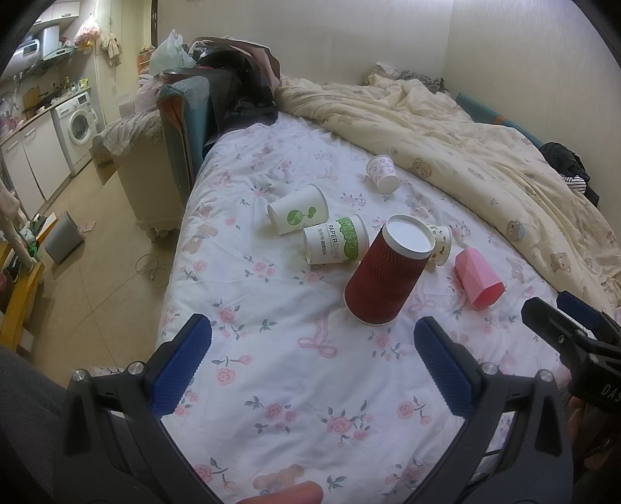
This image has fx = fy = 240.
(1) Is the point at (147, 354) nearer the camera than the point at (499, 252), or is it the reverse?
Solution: Looks like the point at (499, 252).
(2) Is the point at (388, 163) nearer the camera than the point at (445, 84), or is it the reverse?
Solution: Looks like the point at (388, 163).
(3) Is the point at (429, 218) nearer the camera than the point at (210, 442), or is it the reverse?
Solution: Looks like the point at (210, 442).
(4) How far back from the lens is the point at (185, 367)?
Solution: I'd say 79 millimetres.
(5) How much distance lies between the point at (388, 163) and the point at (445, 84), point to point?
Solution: About 1545 millimetres apart.
